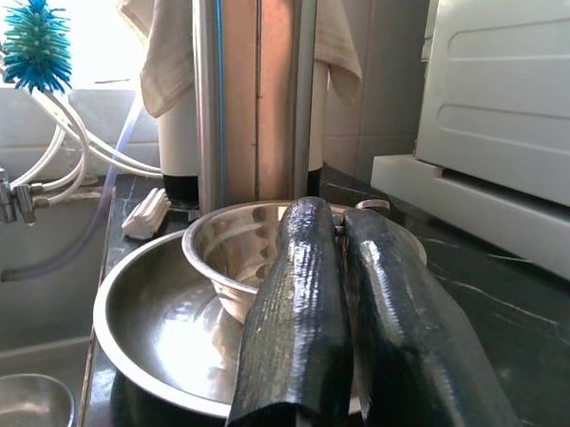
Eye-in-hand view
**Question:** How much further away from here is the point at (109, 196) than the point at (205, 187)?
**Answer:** By about 12.3cm.

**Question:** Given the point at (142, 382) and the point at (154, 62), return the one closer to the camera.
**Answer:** The point at (142, 382), I think.

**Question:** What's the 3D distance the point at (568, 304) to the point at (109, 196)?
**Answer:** That's roughly 49.0cm.

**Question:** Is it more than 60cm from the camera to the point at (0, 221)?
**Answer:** no

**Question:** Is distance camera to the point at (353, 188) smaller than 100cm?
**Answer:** yes

